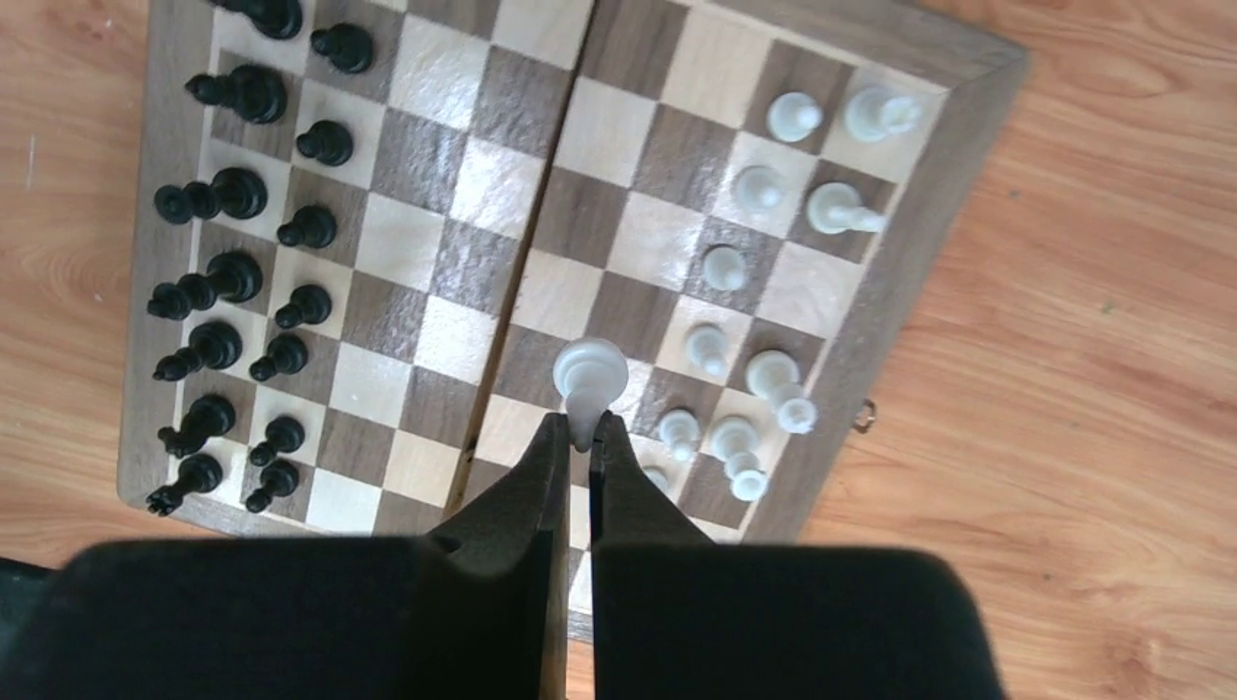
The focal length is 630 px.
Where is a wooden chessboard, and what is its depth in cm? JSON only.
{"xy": [552, 117], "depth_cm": 21.5}
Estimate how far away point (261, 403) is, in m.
0.259
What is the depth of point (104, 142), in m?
0.251
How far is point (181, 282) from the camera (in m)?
0.212
